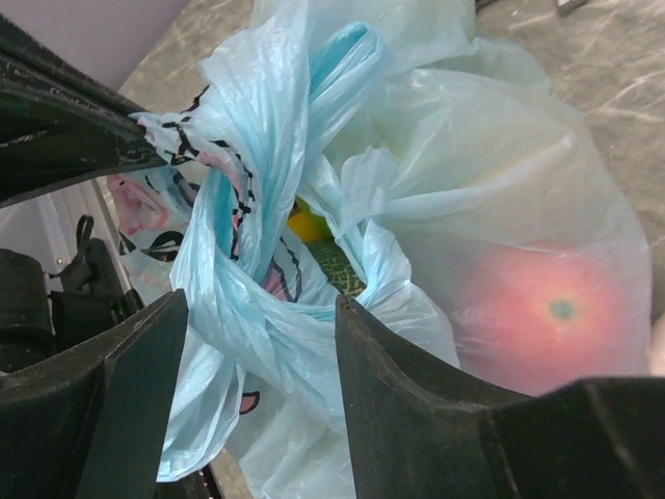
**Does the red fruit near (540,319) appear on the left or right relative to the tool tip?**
right

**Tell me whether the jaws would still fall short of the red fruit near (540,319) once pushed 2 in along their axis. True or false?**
false

